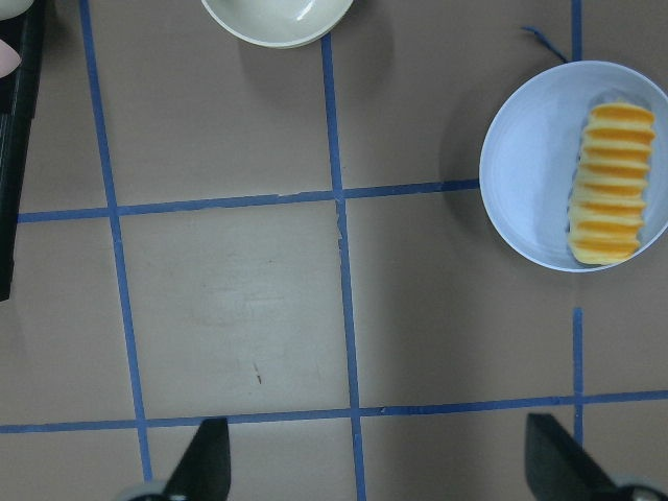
* **point-to-point distance the surface at (x=613, y=349)–the surface at (x=284, y=48):** 464 millimeters.
* **farther object (the surface at (x=284, y=48) | the surface at (x=407, y=395)):** The surface at (x=407, y=395).
* **depth reading for the surface at (x=561, y=73):** 463 millimeters.
* **the surface at (x=25, y=463) camera range:** 585 millimeters.
* **the surface at (x=613, y=349) depth estimate:** 525 millimeters.
* **camera range to the surface at (x=636, y=99):** 472 millimeters.
* **viewer distance to the surface at (x=14, y=74):** 433 millimeters.
